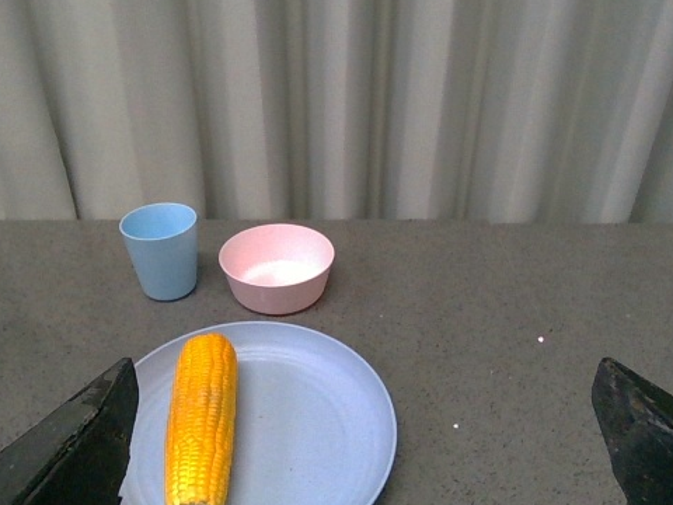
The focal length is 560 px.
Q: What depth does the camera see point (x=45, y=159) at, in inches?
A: ~27.6 inches
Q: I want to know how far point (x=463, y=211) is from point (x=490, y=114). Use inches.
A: ~5.5 inches
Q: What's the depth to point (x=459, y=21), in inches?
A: ~24.8 inches
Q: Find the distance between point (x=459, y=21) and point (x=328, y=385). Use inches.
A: ~16.8 inches
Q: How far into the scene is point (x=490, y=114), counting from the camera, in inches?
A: ~27.9 inches
